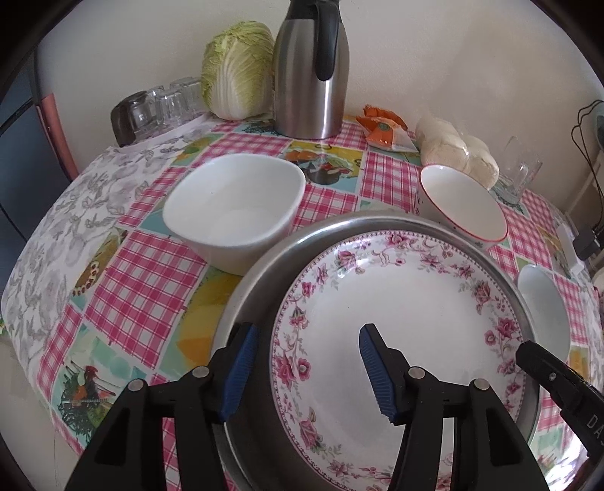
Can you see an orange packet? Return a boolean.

True

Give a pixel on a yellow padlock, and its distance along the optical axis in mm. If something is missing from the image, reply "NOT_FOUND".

NOT_FOUND

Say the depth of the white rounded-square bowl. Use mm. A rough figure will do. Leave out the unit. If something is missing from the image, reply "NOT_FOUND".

233

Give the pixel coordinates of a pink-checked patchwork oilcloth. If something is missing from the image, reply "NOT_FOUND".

(143, 272)

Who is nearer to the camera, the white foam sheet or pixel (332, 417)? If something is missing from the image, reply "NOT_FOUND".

NOT_FOUND

